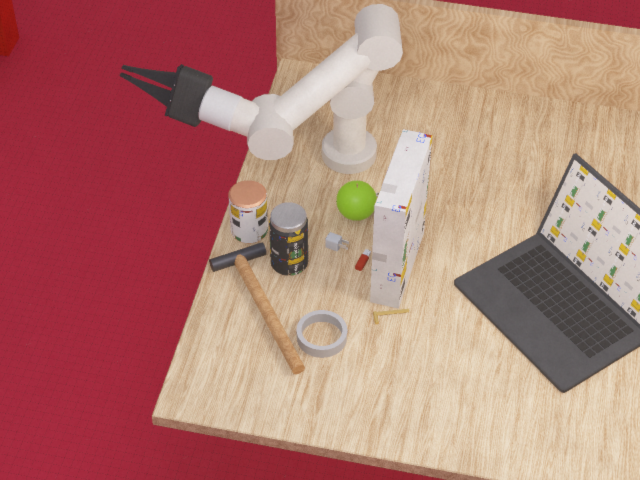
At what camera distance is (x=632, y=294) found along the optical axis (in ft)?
8.668

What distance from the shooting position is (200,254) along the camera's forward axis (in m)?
3.645

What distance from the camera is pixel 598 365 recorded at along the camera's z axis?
2.587m

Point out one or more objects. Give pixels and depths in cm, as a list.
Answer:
- charger (335, 242): 276.6 cm
- laptop (568, 281): 272.0 cm

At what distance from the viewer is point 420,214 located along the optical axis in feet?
8.863

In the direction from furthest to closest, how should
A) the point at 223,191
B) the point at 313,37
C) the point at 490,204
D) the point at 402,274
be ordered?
the point at 223,191 → the point at 313,37 → the point at 490,204 → the point at 402,274

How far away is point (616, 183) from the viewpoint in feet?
9.562

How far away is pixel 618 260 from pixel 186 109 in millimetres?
873

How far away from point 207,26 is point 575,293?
6.267ft

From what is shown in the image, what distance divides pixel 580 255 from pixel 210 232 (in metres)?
1.251

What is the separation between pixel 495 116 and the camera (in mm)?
3048

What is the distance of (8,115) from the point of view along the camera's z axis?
3.991 m

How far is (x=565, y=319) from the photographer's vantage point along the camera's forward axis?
104.67 inches

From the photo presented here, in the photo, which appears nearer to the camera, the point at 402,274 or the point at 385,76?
the point at 402,274

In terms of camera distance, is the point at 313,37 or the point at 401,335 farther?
the point at 313,37

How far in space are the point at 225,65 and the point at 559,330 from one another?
1795 mm

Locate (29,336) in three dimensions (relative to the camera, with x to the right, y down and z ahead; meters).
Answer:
(-0.710, 0.236, 3.464)

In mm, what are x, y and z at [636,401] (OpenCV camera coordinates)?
(569, 291, 2548)
